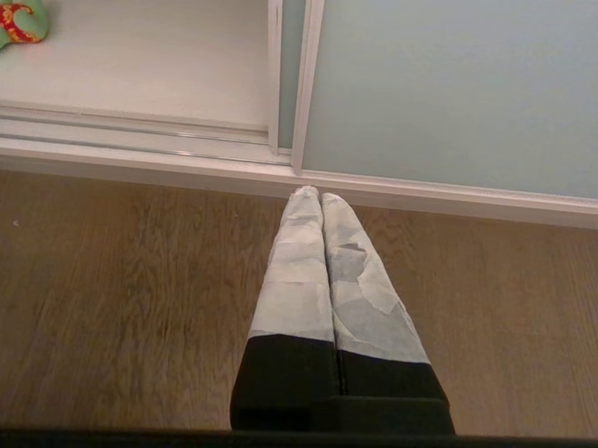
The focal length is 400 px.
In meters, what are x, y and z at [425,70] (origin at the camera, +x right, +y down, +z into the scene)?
(0.154, -0.188, 0.495)

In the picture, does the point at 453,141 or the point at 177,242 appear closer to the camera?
the point at 453,141

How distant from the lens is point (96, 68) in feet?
2.585

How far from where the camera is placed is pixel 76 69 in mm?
784

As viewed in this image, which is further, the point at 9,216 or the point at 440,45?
the point at 9,216

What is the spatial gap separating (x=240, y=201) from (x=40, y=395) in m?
0.474

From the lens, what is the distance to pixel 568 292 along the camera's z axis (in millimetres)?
802

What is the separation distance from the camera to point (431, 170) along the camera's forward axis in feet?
2.291

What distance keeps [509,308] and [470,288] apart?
0.080 metres

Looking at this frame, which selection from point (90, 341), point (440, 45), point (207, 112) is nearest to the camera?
point (440, 45)

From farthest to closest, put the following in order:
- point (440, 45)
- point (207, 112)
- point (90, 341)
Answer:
point (207, 112)
point (90, 341)
point (440, 45)

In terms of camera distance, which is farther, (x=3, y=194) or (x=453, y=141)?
(x=3, y=194)

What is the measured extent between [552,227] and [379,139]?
483 mm

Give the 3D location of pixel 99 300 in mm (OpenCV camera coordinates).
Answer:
(-354, 135, 694)

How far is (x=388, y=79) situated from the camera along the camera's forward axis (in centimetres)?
51.1

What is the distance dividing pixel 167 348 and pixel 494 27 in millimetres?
651

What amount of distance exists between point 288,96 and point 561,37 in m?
0.338

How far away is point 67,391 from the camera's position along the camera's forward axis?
0.632m

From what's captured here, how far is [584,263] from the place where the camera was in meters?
0.832

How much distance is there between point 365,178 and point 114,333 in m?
0.519

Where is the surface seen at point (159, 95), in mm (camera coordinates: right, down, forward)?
(-276, -254, 777)

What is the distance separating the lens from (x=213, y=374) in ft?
2.181

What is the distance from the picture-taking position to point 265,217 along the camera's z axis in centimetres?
78.5
